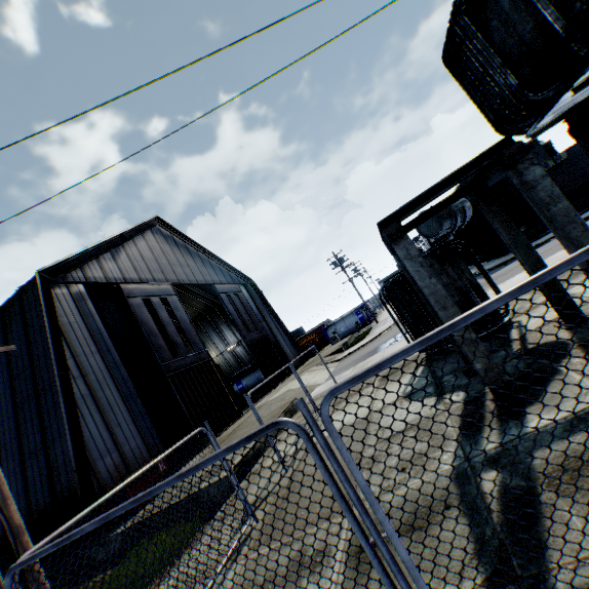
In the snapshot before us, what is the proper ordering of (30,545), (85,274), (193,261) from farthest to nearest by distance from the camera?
(193,261) → (85,274) → (30,545)

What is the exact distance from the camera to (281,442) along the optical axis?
11.5 metres

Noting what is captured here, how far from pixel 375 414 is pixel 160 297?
56.9 ft

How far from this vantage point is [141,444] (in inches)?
590

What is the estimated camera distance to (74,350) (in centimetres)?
1480

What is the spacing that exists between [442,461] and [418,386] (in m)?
3.97

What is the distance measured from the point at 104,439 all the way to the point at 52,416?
213 centimetres

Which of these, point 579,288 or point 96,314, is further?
point 96,314

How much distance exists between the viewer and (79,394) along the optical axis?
1392 centimetres

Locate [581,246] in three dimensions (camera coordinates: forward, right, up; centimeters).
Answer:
(483, 429, 71)

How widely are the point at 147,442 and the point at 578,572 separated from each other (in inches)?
642

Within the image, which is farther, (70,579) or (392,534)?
(70,579)

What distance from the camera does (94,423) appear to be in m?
13.8

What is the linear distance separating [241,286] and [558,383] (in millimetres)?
30802

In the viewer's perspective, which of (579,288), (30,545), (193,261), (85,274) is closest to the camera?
(30,545)

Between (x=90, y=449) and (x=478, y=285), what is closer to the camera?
(x=478, y=285)

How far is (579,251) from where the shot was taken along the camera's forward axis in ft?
6.02

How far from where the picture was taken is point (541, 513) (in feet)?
10.3

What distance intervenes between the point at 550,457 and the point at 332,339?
38.4m

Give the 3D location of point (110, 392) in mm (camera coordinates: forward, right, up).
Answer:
(15139, -8364, -4454)

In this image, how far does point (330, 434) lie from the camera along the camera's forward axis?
2.28 meters

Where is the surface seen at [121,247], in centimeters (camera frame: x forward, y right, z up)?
(2145, -1121, 303)

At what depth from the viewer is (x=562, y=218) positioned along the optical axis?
489 centimetres
